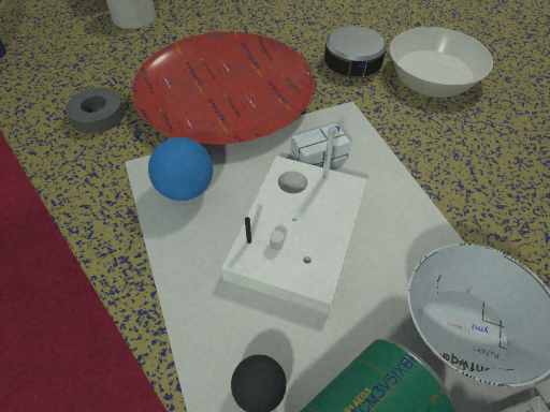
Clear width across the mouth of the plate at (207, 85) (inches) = 9.3
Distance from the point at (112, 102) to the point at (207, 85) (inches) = 5.0
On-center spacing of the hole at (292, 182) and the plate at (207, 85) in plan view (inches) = 7.8
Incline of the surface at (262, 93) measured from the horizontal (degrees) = 0
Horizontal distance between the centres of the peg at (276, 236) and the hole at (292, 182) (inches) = 3.2
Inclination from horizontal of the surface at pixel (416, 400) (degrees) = 17
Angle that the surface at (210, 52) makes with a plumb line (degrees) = 69
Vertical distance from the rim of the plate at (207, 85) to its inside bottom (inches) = 0.7
